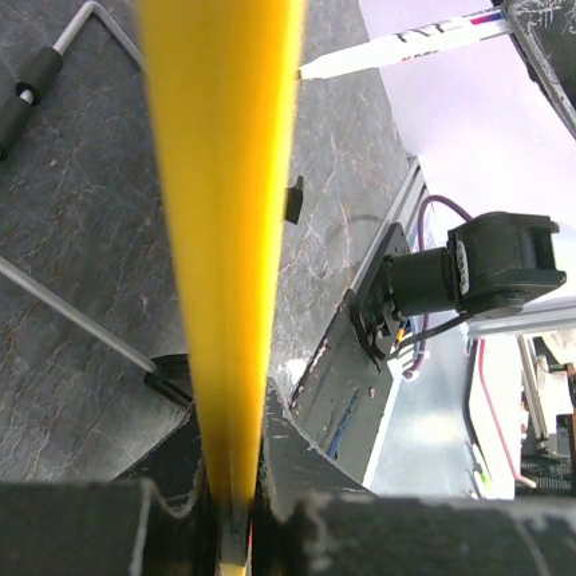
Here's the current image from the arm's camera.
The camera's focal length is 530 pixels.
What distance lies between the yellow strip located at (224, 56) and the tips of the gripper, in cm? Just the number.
12.1

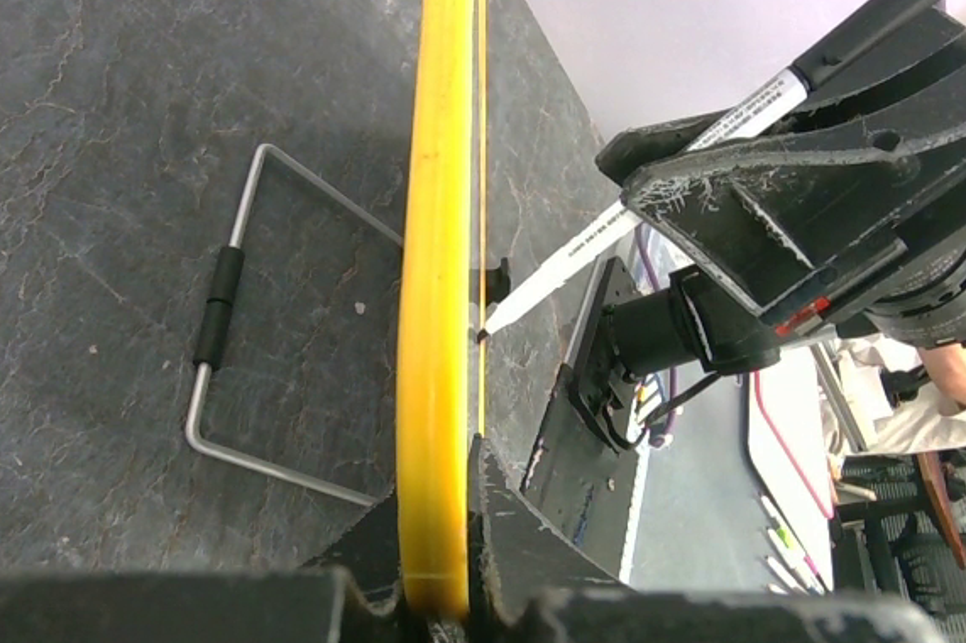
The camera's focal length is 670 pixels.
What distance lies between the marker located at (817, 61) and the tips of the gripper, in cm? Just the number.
15.2

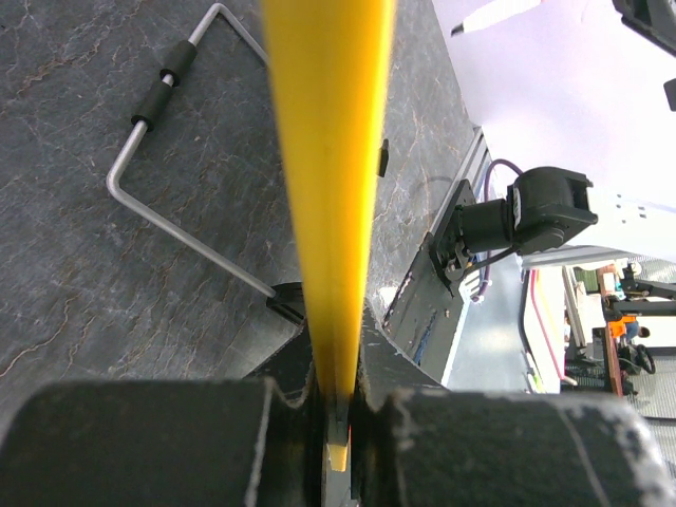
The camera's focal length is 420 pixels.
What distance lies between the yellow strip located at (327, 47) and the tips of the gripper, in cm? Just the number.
12.0

